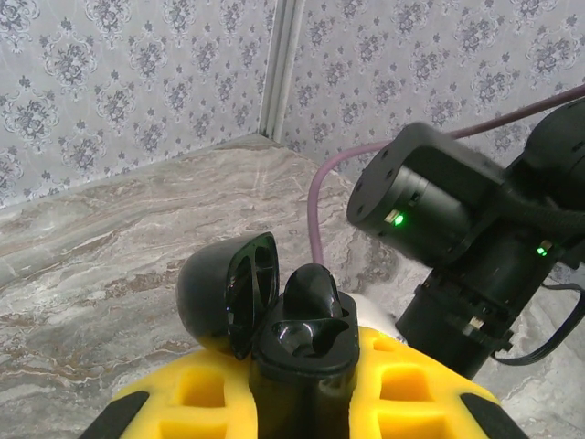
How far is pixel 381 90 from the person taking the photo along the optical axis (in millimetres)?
705

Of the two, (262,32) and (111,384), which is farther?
(262,32)

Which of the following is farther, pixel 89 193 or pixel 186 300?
pixel 89 193

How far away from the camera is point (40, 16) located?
41.3 cm

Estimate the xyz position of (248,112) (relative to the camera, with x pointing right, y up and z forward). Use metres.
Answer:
(-0.097, 0.245, 0.816)

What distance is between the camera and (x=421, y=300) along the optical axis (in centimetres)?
20.8

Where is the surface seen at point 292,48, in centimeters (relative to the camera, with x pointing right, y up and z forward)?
(0.3, 37.0, 77.4)

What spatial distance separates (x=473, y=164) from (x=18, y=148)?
522mm

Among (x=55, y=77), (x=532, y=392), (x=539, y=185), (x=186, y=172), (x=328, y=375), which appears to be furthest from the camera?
(x=186, y=172)

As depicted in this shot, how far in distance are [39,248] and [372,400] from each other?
46.7cm

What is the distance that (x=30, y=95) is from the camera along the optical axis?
0.439 m

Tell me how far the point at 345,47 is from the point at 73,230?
0.587 m

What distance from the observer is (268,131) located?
881mm

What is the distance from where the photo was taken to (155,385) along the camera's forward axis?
0.223 ft

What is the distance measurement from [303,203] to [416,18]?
1.244ft

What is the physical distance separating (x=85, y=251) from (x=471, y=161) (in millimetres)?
422

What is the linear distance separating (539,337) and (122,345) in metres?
0.497

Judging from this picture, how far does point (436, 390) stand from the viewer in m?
0.067

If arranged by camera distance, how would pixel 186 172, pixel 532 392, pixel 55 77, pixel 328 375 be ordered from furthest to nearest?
1. pixel 186 172
2. pixel 55 77
3. pixel 532 392
4. pixel 328 375

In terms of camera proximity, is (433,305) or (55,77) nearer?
(433,305)

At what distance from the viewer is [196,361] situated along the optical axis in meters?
0.075

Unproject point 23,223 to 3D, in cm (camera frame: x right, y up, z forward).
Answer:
(-33.3, -0.5, 44.2)

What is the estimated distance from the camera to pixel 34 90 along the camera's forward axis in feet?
1.440
